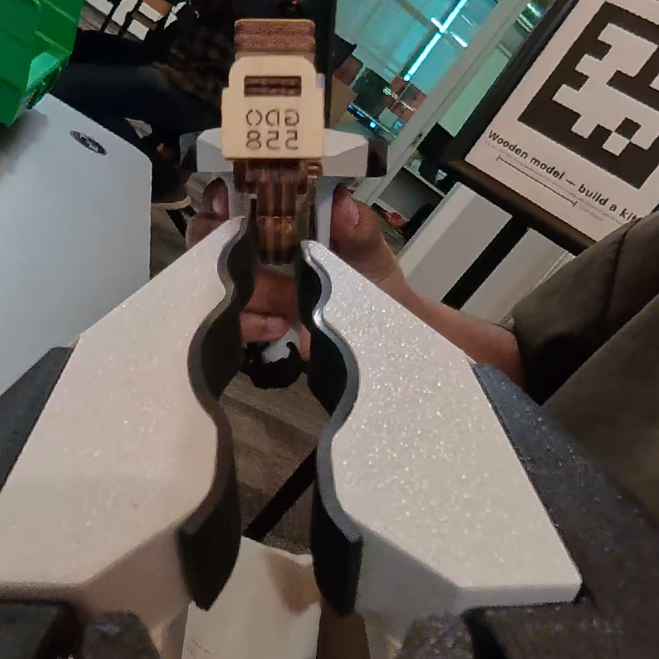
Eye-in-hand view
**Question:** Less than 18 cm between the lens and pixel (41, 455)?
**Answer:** yes

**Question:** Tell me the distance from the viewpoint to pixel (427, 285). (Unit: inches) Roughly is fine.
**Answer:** It's about 123 in away.

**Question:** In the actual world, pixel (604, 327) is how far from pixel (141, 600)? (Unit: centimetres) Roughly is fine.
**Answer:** Roughly 39 cm in a straight line.

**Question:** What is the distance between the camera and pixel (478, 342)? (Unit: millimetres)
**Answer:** Maybe 428 mm.

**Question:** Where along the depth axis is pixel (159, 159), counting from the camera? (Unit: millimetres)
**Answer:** Close to 1985 mm.

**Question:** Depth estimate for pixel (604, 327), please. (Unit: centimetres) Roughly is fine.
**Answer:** 41 cm.

